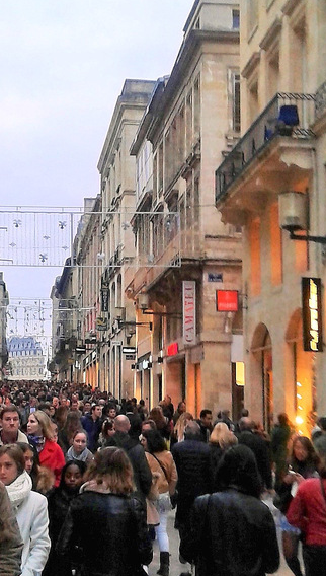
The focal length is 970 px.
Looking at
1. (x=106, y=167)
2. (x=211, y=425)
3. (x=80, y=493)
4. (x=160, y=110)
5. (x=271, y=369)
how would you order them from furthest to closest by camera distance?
1. (x=106, y=167)
2. (x=160, y=110)
3. (x=271, y=369)
4. (x=211, y=425)
5. (x=80, y=493)

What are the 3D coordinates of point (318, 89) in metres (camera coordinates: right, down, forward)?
(3.46, -4.42, 21.82)

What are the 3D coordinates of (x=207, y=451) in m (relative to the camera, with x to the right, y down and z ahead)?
(0.56, 2.08, 12.35)

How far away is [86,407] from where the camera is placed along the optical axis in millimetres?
27193

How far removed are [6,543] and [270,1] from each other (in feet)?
78.6

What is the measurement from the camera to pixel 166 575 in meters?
11.7

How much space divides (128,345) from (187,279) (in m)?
22.8

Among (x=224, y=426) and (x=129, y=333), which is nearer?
(x=224, y=426)

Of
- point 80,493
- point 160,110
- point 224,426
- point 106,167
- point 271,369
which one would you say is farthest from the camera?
point 106,167

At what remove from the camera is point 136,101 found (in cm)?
6816

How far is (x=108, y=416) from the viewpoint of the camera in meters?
20.7

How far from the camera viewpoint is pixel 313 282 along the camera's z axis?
2111 centimetres

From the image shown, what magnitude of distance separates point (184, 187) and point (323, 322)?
64.7ft

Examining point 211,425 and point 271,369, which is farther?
point 271,369

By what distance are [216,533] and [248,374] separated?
22.6 metres

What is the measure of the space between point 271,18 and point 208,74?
987 centimetres

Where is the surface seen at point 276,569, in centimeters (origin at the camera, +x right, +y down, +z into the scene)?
(69, 170, 590)

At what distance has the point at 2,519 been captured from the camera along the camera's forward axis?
4831 mm

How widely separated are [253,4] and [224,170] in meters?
5.06

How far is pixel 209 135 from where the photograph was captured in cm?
3577

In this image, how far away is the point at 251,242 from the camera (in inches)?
1130

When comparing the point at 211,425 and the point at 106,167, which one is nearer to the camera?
the point at 211,425

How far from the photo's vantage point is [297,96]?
2266 centimetres
